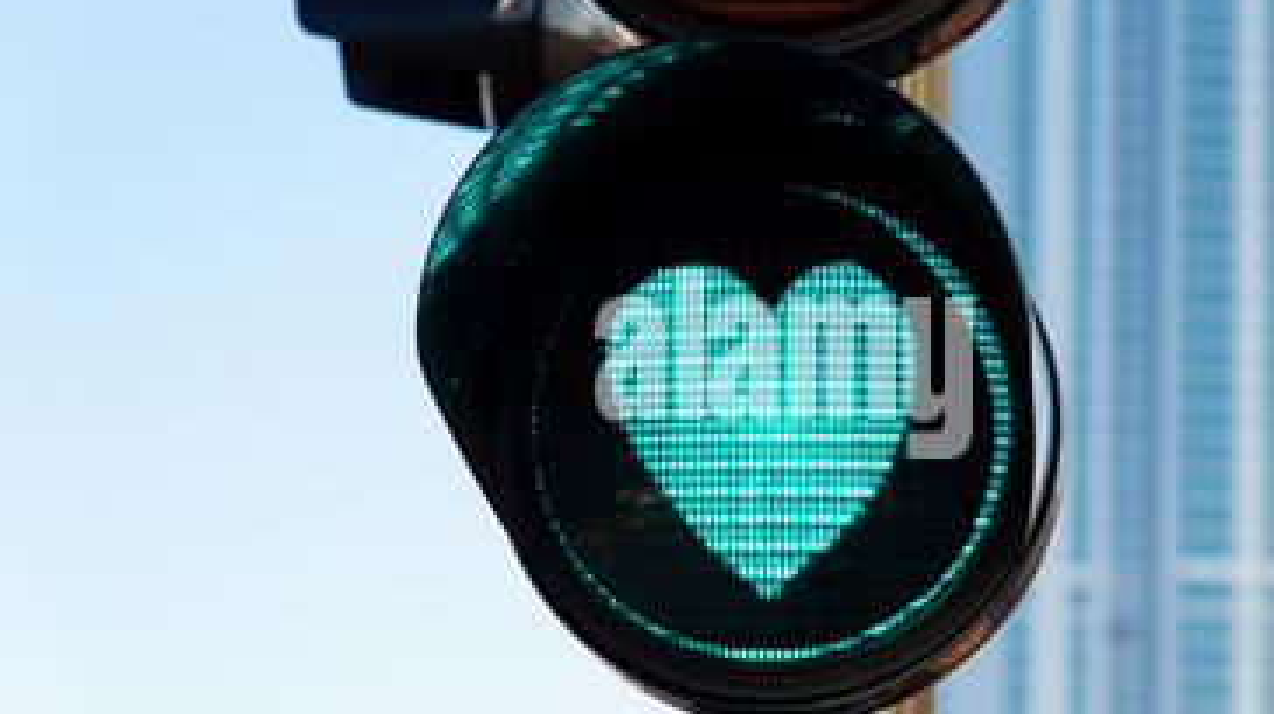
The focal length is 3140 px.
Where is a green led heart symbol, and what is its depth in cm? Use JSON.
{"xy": [761, 407], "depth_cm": 133.6}
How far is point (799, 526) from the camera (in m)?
1.336
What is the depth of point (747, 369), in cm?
133.4
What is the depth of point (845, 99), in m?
1.353
